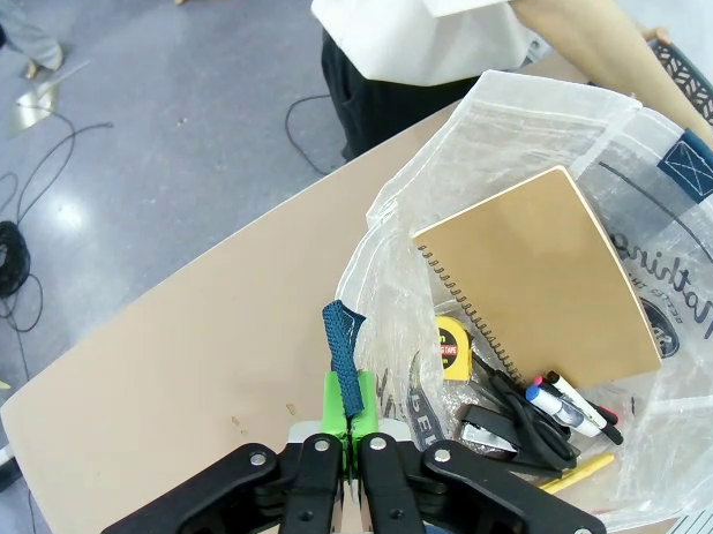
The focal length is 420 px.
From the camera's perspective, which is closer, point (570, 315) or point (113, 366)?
point (570, 315)

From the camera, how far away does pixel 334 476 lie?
0.09m

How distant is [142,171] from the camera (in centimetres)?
155.7

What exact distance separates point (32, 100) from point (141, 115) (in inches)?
38.14

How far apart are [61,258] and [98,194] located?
321mm

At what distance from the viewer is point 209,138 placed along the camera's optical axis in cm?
157.6

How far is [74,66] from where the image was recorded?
1823 mm

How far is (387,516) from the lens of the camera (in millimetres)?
76

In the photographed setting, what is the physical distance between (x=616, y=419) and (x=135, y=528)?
346 mm

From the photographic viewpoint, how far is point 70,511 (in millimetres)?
354

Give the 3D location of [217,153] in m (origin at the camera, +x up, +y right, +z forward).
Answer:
(0.448, -0.547, 1.551)

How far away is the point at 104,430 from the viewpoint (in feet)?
1.25

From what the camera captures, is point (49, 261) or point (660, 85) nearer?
point (660, 85)

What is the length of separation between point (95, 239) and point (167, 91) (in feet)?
2.46

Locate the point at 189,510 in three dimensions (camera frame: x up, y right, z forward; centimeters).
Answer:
(-5.2, -3.6, 7.4)

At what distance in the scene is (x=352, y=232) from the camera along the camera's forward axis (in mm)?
425

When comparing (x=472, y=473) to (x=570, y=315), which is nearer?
(x=472, y=473)
